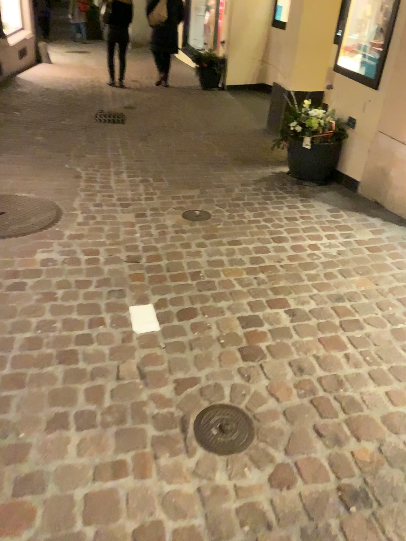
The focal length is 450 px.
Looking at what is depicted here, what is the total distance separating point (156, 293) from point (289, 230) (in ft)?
3.71

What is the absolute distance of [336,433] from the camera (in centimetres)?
150

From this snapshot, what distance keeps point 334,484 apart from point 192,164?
325cm

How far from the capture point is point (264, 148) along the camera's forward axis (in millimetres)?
4781

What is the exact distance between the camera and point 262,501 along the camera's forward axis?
1.29 metres

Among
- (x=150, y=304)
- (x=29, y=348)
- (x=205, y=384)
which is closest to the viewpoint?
(x=205, y=384)

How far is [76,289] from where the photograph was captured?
2207mm

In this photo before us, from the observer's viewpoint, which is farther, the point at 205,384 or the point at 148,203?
the point at 148,203

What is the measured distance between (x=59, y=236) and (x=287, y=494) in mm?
1979

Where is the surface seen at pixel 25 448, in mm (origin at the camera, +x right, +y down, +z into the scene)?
(-556, 577, 1408)

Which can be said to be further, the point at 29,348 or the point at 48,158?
the point at 48,158

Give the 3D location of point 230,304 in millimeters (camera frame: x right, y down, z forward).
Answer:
(136, 191, 2152)

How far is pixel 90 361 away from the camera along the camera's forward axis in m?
1.76

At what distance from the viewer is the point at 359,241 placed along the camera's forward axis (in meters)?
2.81

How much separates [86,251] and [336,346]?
1460 mm

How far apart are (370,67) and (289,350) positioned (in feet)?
8.00

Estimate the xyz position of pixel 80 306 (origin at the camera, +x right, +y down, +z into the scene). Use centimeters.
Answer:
(-57, 19, 209)

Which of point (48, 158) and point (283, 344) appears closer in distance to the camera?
point (283, 344)

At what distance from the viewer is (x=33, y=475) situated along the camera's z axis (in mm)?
1325

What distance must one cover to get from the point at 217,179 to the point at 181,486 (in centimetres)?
284

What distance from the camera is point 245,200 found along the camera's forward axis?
338cm

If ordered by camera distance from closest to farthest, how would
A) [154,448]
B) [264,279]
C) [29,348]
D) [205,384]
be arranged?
1. [154,448]
2. [205,384]
3. [29,348]
4. [264,279]

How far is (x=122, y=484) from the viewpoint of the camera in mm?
1322
